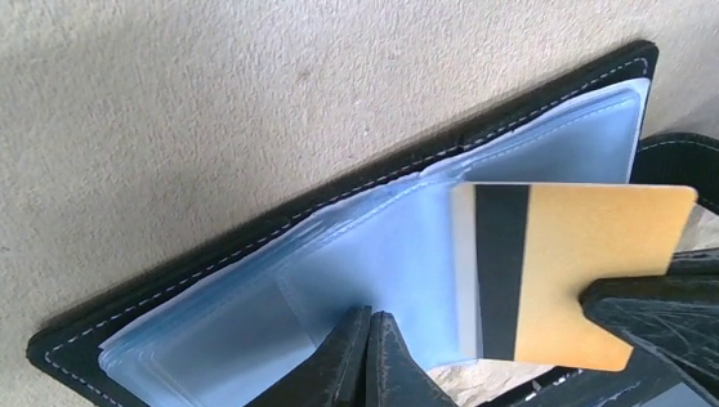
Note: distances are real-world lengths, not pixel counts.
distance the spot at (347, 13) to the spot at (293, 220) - 4.6 centimeters
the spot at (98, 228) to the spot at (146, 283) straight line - 1.7 centimeters
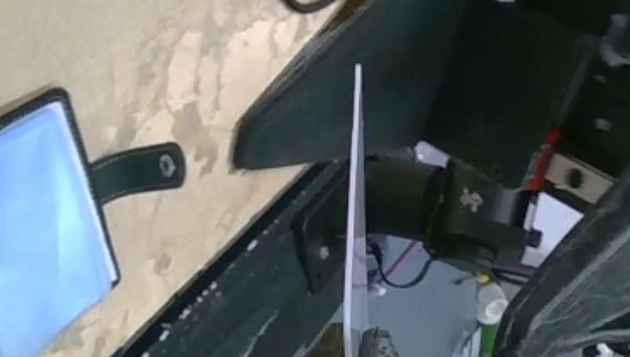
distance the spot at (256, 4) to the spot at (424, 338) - 49.8 centimeters
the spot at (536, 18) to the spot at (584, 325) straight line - 9.5 centimeters
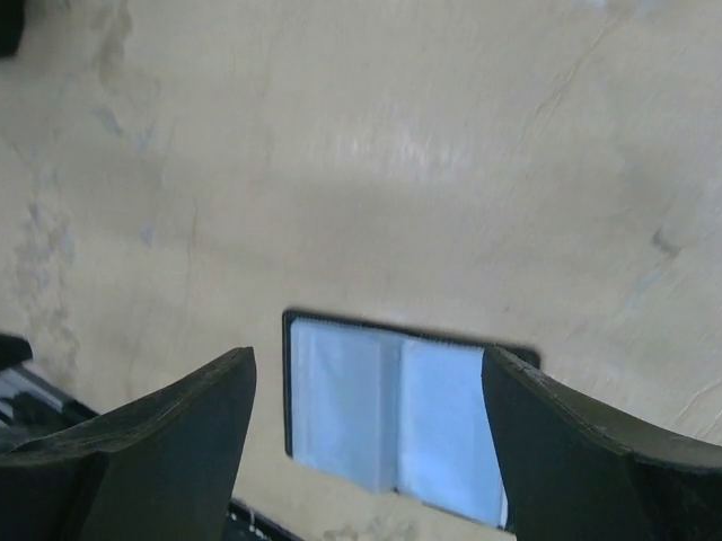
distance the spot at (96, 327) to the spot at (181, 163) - 18.1 centimeters
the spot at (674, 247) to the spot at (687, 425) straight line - 8.1 centimeters
